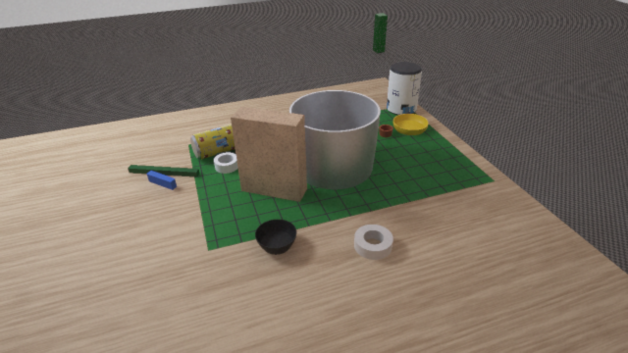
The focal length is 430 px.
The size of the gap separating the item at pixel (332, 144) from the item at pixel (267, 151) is 8 mm.
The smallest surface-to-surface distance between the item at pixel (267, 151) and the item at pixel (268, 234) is 79 mm.
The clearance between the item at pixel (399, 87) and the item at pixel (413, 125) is 18 mm.
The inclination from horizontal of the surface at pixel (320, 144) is 88 degrees.
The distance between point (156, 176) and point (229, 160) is 146 mm.
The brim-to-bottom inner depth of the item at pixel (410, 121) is 15 mm.
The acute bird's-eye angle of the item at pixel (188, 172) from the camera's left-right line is 7 degrees.
